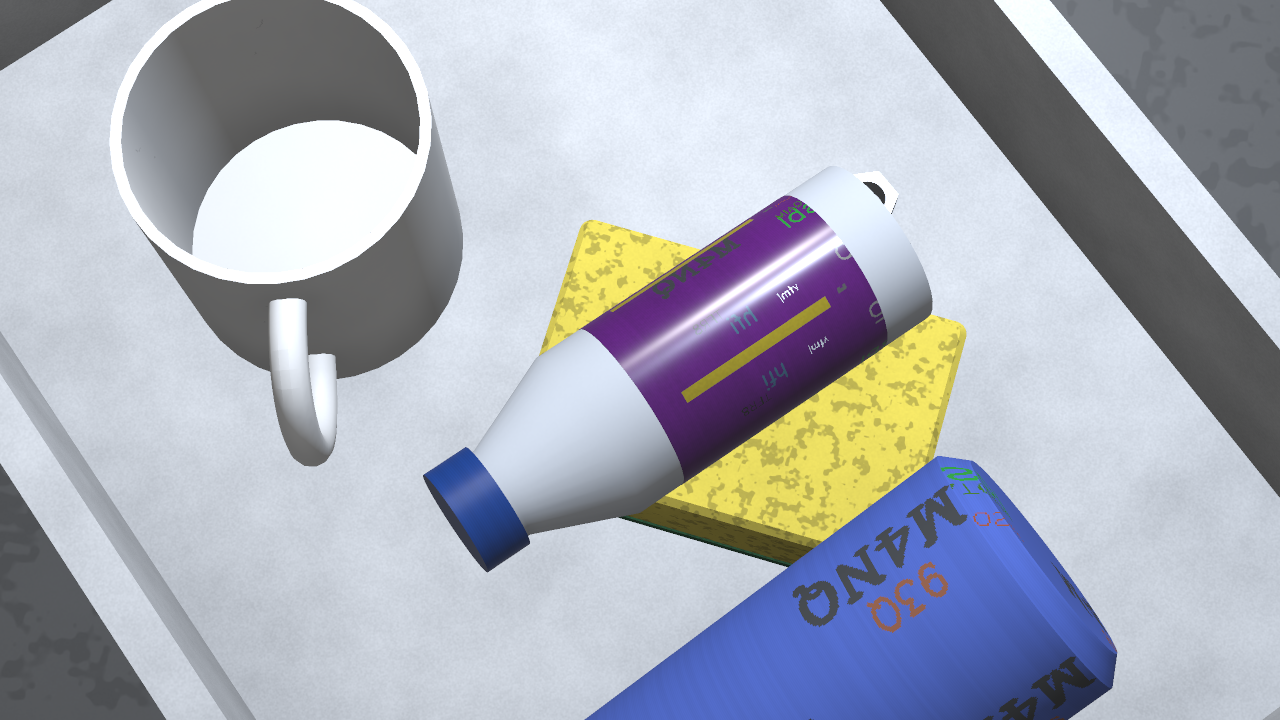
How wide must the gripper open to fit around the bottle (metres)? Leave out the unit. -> 0.047
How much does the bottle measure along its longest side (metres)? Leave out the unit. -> 0.137
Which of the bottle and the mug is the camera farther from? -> mug
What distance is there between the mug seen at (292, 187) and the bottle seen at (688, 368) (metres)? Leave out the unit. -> 0.166
